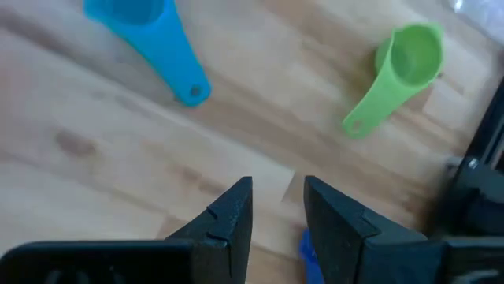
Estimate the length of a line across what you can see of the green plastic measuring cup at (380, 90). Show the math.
Physical size ≈ 14.1 cm
Opposite edges: (345, 129), (439, 27)
Size in pixels = √((439 - 345)² + (129 - 27)²) = 139 px
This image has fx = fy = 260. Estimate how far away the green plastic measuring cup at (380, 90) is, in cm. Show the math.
Distance = focal length × physical size / size in pixels = 260 × 14.1 / 139 = 26.4 cm
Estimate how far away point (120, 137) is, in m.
0.233
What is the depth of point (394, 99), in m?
0.255
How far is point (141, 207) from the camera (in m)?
0.243
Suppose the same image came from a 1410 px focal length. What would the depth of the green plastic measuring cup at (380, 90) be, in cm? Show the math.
Distance = focal length × physical size / size in pixels = 1410 × 14.1 / 139 = 143.0 cm
